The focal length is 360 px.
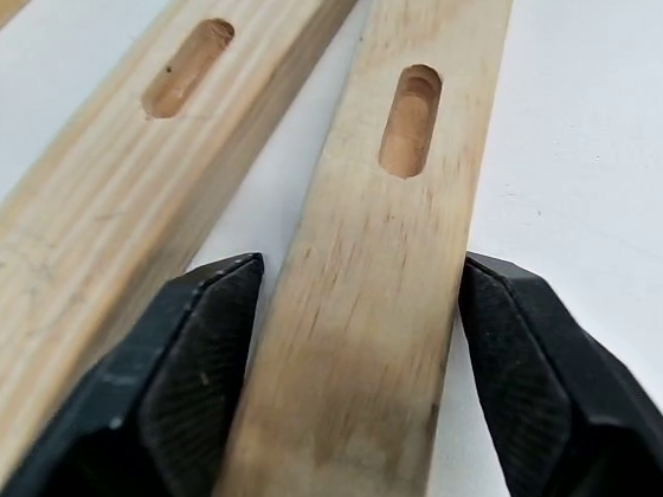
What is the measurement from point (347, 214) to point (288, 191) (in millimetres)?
32

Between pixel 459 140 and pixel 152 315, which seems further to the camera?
pixel 459 140

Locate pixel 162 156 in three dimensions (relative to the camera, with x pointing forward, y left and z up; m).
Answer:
(0.096, 0.044, 0.024)

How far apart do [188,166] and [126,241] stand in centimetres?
2.4

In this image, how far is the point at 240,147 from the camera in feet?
0.35

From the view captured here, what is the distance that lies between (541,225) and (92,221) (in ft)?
0.39

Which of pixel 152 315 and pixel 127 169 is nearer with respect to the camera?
pixel 152 315

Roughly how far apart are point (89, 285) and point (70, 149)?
3.9cm

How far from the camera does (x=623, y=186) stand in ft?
0.34

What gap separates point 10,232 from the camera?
91mm

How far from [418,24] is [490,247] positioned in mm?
68

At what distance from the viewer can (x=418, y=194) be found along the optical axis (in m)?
0.09

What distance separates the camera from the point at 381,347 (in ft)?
0.25

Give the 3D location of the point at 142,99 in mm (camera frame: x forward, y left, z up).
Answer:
(103, 52, 41)

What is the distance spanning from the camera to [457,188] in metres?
0.09

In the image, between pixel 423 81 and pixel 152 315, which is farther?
pixel 423 81

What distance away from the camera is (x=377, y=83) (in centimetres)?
9.8

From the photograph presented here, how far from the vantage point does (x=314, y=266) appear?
0.273ft

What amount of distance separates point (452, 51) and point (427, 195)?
45 millimetres

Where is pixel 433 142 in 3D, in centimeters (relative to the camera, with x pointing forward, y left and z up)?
(9.1, -2.6, 2.7)

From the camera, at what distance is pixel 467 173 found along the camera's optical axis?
3.49 inches
